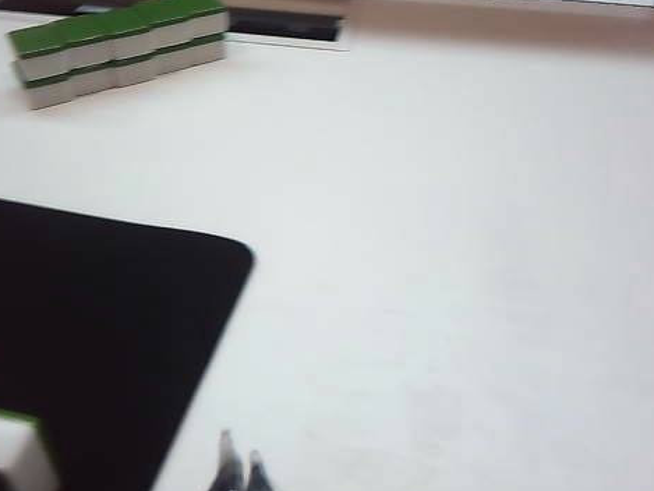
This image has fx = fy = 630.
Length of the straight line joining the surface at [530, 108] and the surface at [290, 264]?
Looks like 25 centimetres.
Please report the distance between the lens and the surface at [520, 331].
It's roughly 33 centimetres from the lens.
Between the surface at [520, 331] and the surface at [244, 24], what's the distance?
Looks like 40 centimetres.
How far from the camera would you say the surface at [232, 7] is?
Looks like 62 centimetres.
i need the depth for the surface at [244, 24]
The camera is 59 centimetres from the surface at [244, 24].
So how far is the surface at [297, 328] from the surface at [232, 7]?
roughly 41 centimetres
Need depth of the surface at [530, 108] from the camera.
That's 49 centimetres.
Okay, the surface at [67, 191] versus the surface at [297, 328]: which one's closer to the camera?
The surface at [297, 328] is in front.
